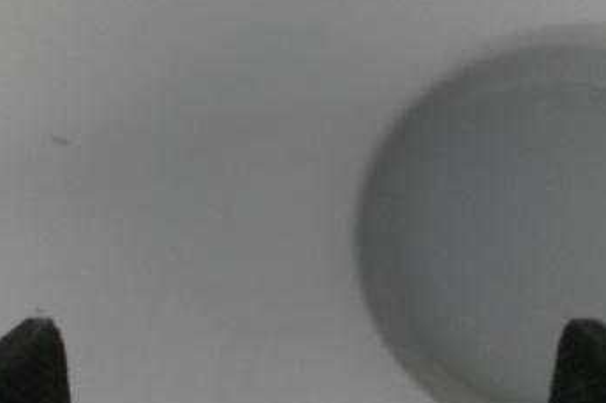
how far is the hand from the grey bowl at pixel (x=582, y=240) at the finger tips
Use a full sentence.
Measured at the fingertips, my distance to the grey bowl is 279 mm.
